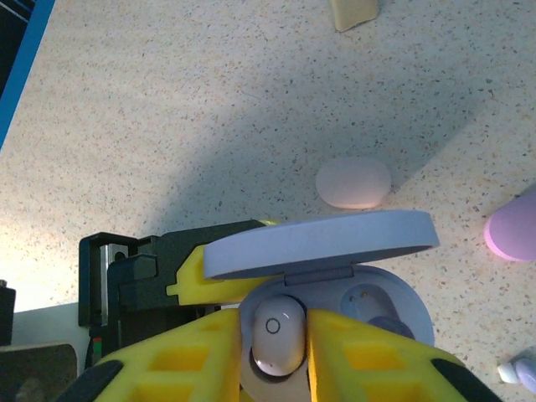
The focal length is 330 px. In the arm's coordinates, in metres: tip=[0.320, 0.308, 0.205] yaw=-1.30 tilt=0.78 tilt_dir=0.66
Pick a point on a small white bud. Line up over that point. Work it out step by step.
Small white bud: at (521, 368)
Where the gripper would land: (274, 326)
Offset right in the image ≈ 0.104 m
Offset up in the image ≈ -0.042 m
Image right, in the arm's axes = (cos(yaw), sin(yaw)) = (cos(-1.30), sin(-1.30)) = (0.267, -0.964)
Image up, in the arm's axes = (-sin(yaw), cos(yaw)) = (0.964, 0.267)
Move = offset right * image right + offset up * image up = 0.104 * (0.267, -0.964) + (-0.042) * (0.964, 0.267) = (-0.013, -0.111) m
New position = tip + move = (0.320, 0.308) + (-0.013, -0.111) = (0.307, 0.197) m
Distance to move = sqrt((-0.013)^2 + (-0.111)^2) = 0.112 m
Already lined up (within 0.02 m)? 0.112 >= 0.02, so no
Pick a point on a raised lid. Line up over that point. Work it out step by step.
Raised lid: at (322, 243)
Where the gripper would land: (274, 326)
Offset right in the image ≈ 0.021 m
Offset up in the image ≈ 0.020 m
Image right, in the arm's axes = (cos(yaw), sin(yaw)) = (cos(-1.30), sin(-1.30)) = (0.267, -0.964)
Image up, in the arm's axes = (-sin(yaw), cos(yaw)) = (0.964, 0.267)
Move = offset right * image right + offset up * image up = 0.021 * (0.267, -0.964) + 0.020 * (0.964, 0.267) = (0.025, -0.015) m
New position = tip + move = (0.320, 0.308) + (0.025, -0.015) = (0.345, 0.293) m
Distance to move = sqrt(0.025^2 + (-0.015)^2) = 0.029 m
Already lined up (within 0.02 m)? 0.029 >= 0.02, so no
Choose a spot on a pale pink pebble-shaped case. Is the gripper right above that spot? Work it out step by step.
Pale pink pebble-shaped case: at (353, 182)
Where the gripper would land: (274, 326)
Offset right in the image ≈ 0.008 m
Offset up in the image ≈ 0.091 m
Image right, in the arm's axes = (cos(yaw), sin(yaw)) = (cos(-1.30), sin(-1.30)) = (0.267, -0.964)
Image up, in the arm's axes = (-sin(yaw), cos(yaw)) = (0.964, 0.267)
Move = offset right * image right + offset up * image up = 0.008 * (0.267, -0.964) + 0.091 * (0.964, 0.267) = (0.090, 0.017) m
New position = tip + move = (0.320, 0.308) + (0.090, 0.017) = (0.410, 0.325) m
Distance to move = sqrt(0.090^2 + 0.017^2) = 0.092 m
Lined up (within 0.02 m)? 0.092 >= 0.02, so no
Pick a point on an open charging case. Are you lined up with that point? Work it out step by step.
Open charging case: at (394, 293)
Where the gripper would land: (274, 326)
Offset right in the image ≈ 0.032 m
Offset up in the image ≈ 0.009 m
Image right, in the arm's axes = (cos(yaw), sin(yaw)) = (cos(-1.30), sin(-1.30)) = (0.267, -0.964)
Image up, in the arm's axes = (-sin(yaw), cos(yaw)) = (0.964, 0.267)
Move = offset right * image right + offset up * image up = 0.032 * (0.267, -0.964) + 0.009 * (0.964, 0.267) = (0.017, -0.028) m
New position = tip + move = (0.320, 0.308) + (0.017, -0.028) = (0.337, 0.280) m
Distance to move = sqrt(0.017^2 + (-0.028)^2) = 0.033 m
Lined up (within 0.02 m)? 0.033 >= 0.02, so no
